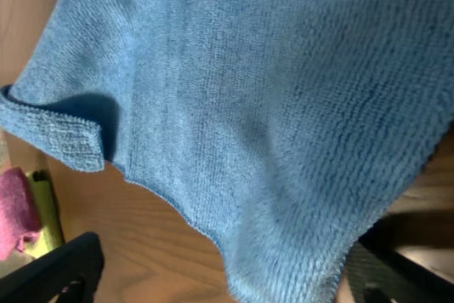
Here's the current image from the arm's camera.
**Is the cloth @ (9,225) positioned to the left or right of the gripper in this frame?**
Left.

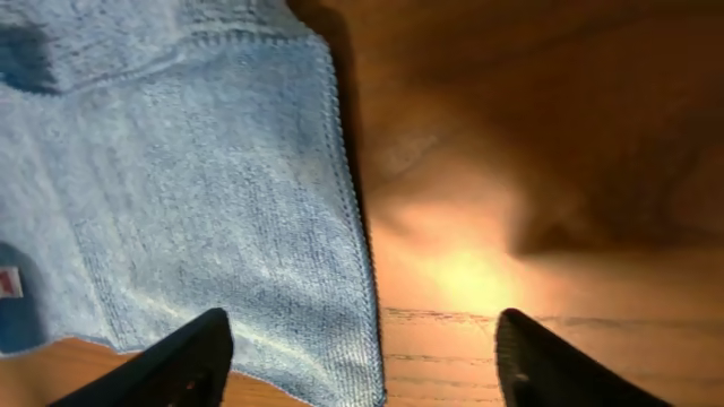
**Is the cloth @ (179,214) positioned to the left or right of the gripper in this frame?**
Left.

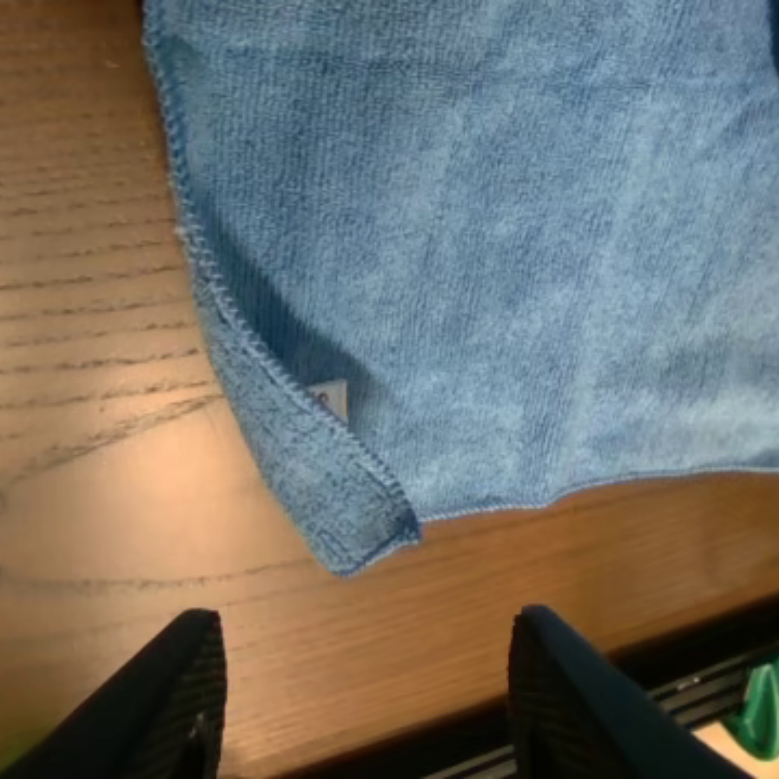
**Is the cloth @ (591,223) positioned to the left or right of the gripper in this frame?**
Right.

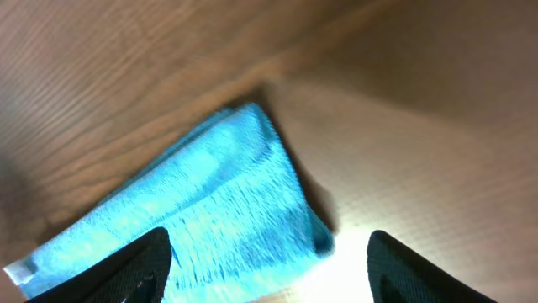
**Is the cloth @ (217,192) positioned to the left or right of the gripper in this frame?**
Left.

